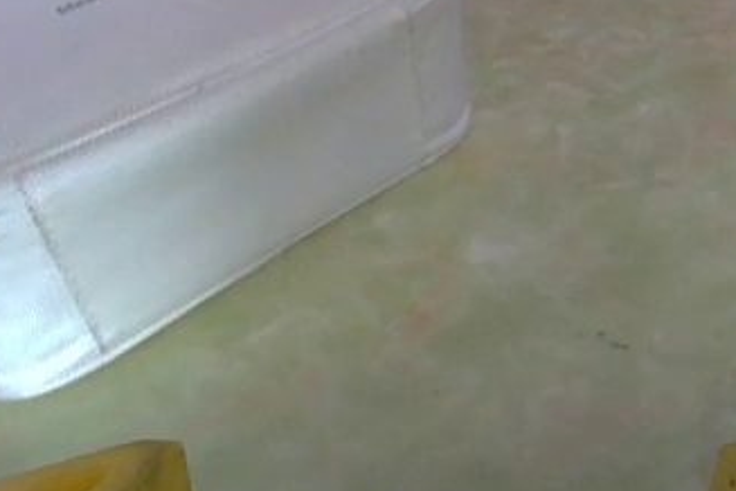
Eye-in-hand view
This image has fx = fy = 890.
Prompt: Is the white box at <66, 104> positioned less than 40 centimetres from the arm's fingertips?
Response: Yes.

